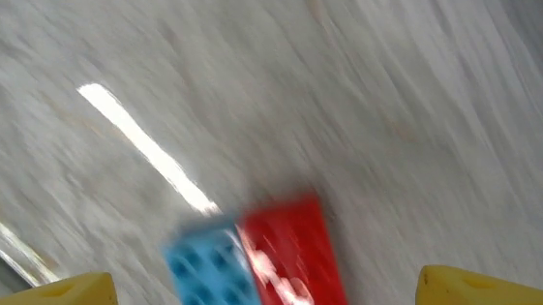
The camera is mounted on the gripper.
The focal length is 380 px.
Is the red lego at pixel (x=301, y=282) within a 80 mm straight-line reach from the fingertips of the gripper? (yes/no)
Yes

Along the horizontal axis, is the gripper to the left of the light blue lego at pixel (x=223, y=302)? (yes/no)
No

